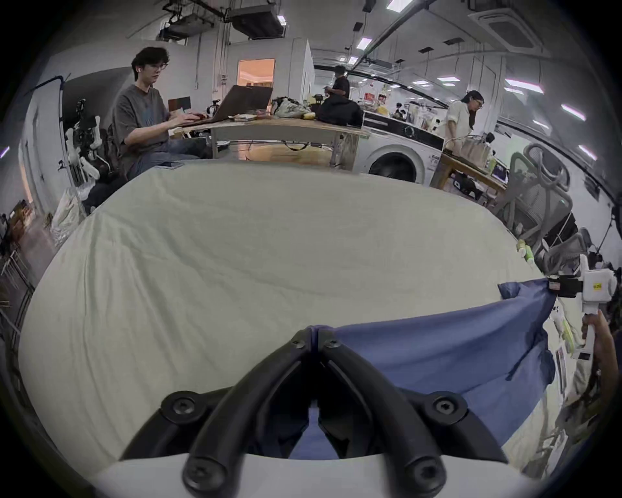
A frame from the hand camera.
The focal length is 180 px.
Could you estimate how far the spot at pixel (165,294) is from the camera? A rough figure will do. The camera is separated from the spot at pixel (165,294) by 220 millimetres.
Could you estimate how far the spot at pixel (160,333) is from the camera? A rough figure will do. The camera is separated from the spot at pixel (160,333) by 177 millimetres.
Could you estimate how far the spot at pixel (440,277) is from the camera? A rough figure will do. The camera is separated from the spot at pixel (440,277) by 323 millimetres.
